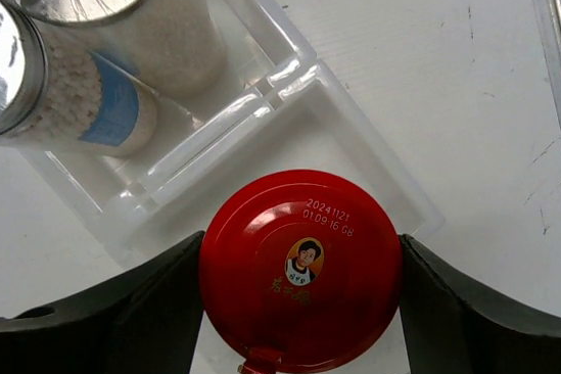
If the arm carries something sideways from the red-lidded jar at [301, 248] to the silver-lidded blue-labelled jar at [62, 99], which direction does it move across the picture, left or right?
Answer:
Left.
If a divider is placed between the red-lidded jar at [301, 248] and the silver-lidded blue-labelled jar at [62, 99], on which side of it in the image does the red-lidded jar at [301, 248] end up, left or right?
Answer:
Right.
